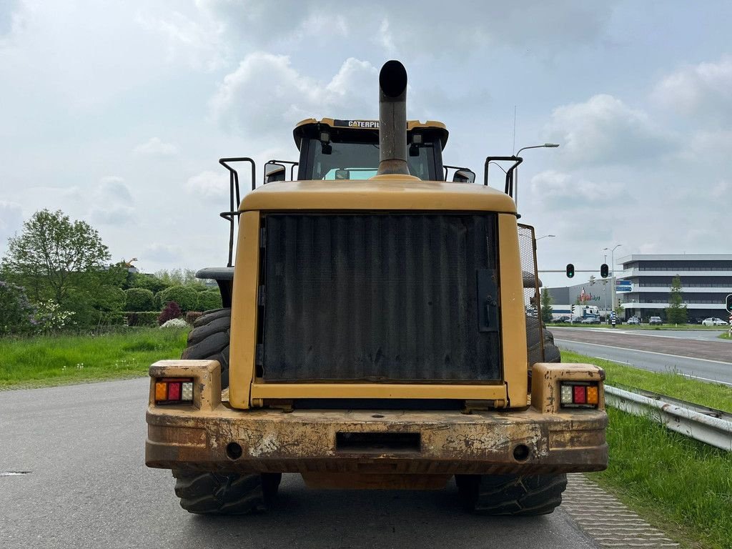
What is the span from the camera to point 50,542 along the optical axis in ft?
11.9

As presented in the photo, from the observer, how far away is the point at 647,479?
191 inches

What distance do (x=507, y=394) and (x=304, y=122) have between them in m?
3.10

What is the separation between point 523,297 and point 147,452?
2.12m

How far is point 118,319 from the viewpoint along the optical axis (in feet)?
102

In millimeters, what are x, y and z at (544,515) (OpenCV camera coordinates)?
(1199, 1622, 4203)

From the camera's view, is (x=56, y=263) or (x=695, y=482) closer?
(x=695, y=482)

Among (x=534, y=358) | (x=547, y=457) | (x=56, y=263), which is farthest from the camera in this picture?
(x=56, y=263)

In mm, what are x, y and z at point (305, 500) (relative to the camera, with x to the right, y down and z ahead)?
(-438, 1642, 4539)

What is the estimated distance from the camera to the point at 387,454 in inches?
121

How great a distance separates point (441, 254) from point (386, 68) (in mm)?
1483

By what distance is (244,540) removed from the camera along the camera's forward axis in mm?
3682

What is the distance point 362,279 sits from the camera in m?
3.40

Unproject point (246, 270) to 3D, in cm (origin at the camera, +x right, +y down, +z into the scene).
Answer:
(-64, -2, 337)

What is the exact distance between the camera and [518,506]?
400cm

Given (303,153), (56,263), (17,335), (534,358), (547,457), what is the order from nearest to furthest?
(547,457)
(534,358)
(303,153)
(17,335)
(56,263)

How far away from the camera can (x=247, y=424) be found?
3068 millimetres

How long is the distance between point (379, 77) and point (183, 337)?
1561cm

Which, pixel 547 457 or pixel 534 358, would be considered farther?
pixel 534 358

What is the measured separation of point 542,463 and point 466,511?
1.40 metres

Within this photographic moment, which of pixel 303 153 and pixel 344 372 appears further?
pixel 303 153

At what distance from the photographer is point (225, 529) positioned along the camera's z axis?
3.89m

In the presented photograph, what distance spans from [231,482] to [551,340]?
7.80ft
